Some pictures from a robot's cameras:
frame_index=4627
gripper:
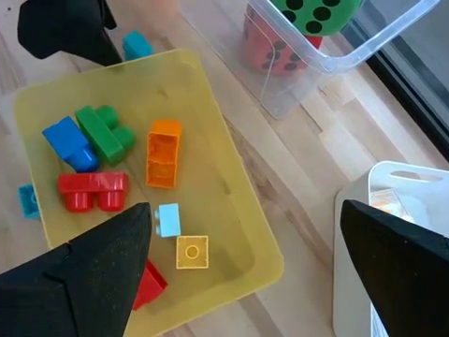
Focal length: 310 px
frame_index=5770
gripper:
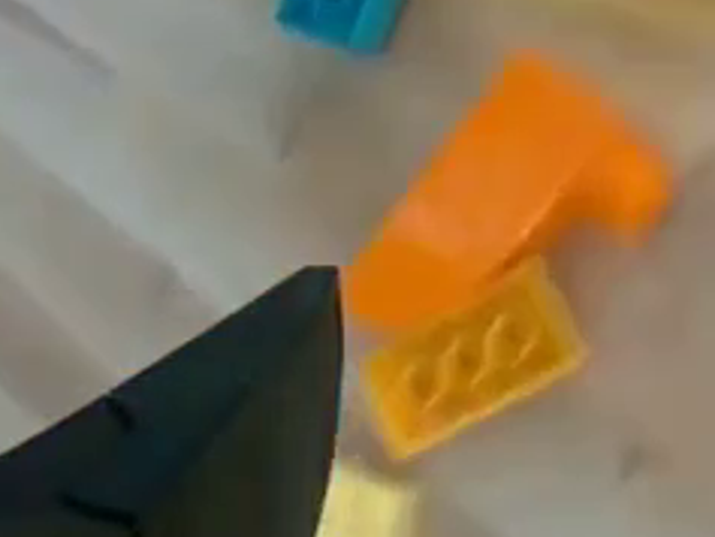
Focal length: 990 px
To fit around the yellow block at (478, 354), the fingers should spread 3 centimeters.
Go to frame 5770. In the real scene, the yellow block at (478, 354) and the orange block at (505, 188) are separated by 5 centimeters, point to point.
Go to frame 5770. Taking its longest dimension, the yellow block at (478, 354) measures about 7 centimeters.
